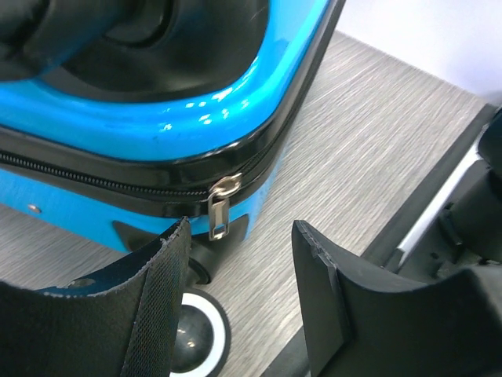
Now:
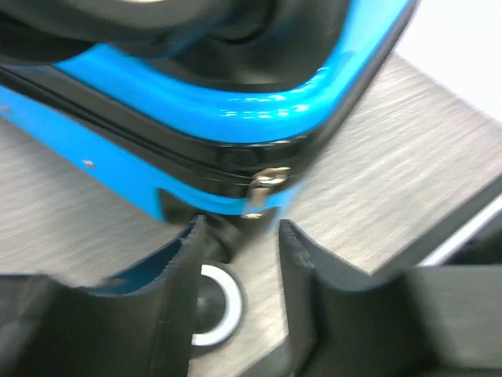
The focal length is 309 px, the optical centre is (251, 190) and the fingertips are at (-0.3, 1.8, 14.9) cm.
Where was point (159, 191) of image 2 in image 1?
[114, 223]
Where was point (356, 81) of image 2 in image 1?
[302, 66]
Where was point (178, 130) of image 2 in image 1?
[114, 157]
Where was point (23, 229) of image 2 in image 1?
out of view
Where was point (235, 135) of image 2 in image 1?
[184, 149]
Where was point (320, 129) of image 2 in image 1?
[272, 123]
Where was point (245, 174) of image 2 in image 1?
[202, 189]
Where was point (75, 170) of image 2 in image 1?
[23, 217]
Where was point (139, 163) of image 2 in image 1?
[84, 200]
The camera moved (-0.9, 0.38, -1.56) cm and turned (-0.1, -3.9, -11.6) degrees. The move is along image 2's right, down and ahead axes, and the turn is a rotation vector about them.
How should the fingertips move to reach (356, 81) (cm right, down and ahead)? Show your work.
Match in image 1: (302, 66)
Lens distortion: small
With the camera's turn undone = (302, 66) rotated by (0.1, 3.9, 11.6) degrees = (348, 78)
Parallax in x = 348 - 356 = -8 px, too small to triangulate
Depth: about 17.1 cm
Right of the camera = (x - centre x) * depth / focal length = (356 - 251) * 17.1 / 309 = 5.8 cm
Down from the camera = (y - centre y) * depth / focal length = (81 - 190) * 17.1 / 309 = -6.0 cm
From the fingertips = (right, down, depth) - fingertips = (5.8, -6.0, 17.1) - (-0.3, 1.8, 14.9) = (6.1, -7.8, 2.2) cm
Is that point where the fingertips would close? no
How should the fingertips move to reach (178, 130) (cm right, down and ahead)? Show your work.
Match in image 1: (114, 157)
Lens distortion: small
With the camera's turn undone = (114, 157) rotated by (0.1, 3.9, 11.6) degrees = (147, 133)
Parallax in x = 147 - 178 = -31 px
Pixels from centre = 147 - 251 = -104 px
Depth = (focal length * move right - pixels from centre * move ahead) / parallax = (309 * (-0.9) - (-104) * (-1.56)) / (-31) = (-278.1 - 162.24) / (-31) = -440.34 / (-31) = 14.2 cm
Right of the camera = (x - centre x) * depth / focal length = (178 - 251) * 14.2 / 309 = -3.4 cm
Down from the camera = (y - centre y) * depth / focal length = (130 - 190) * 14.2 / 309 = -2.8 cm
From the fingertips = (right, down, depth) - fingertips = (-3.4, -2.8, 14.2) - (-0.3, 1.8, 14.9) = (-3.1, -4.6, -0.7) cm
Is that point where the fingertips would close? no
